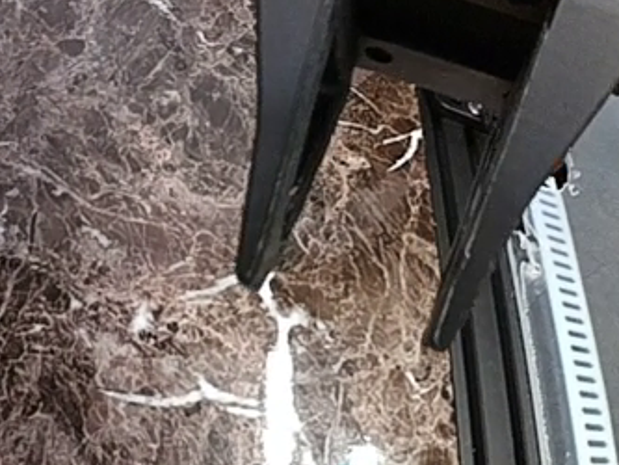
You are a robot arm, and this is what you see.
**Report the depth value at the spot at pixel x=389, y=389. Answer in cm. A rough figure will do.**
32 centimetres

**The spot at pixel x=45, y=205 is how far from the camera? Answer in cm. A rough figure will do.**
29 centimetres

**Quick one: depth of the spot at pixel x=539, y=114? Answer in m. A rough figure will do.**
0.12 metres

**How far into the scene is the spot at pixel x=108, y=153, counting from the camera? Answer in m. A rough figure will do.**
0.32 metres

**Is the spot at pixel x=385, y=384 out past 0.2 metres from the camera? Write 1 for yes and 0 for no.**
1

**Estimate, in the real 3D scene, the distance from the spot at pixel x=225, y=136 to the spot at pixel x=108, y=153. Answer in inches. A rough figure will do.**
3 inches

